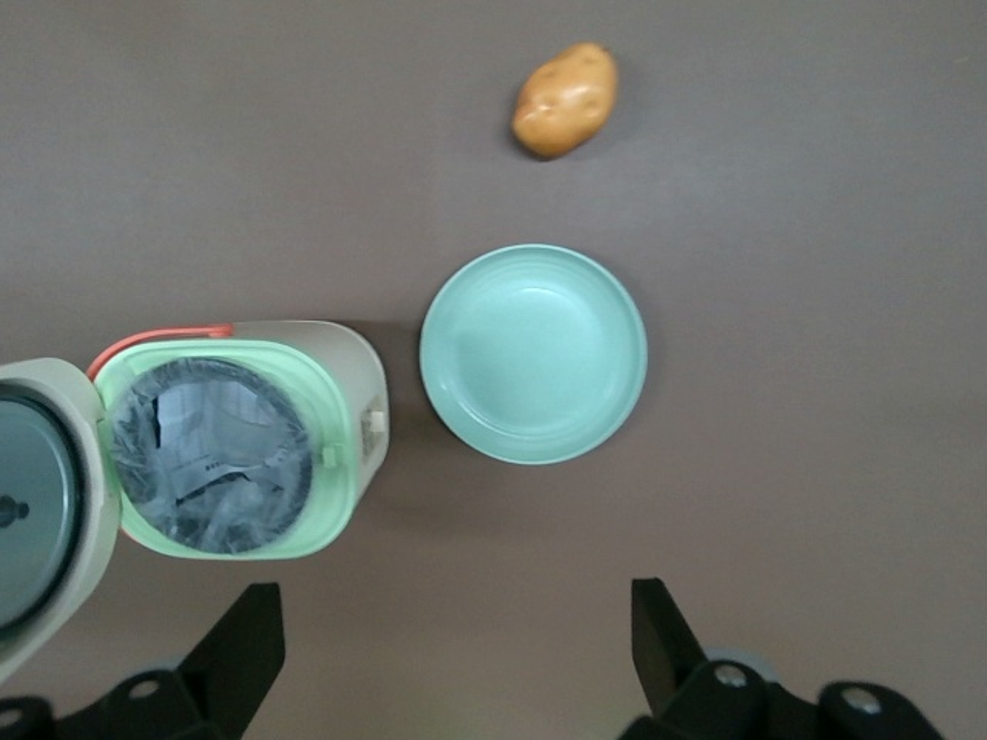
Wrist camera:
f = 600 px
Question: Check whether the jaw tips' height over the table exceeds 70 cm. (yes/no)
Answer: No

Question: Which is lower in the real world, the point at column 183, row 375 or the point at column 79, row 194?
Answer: point at column 79, row 194

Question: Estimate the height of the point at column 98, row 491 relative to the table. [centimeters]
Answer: 19.6

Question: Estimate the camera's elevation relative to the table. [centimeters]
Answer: 54.3

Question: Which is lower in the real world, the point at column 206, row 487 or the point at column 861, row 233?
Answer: point at column 861, row 233

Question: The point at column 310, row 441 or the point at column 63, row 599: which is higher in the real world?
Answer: point at column 63, row 599

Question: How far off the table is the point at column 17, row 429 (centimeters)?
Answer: 22.9

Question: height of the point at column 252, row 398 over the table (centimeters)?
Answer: 18.2

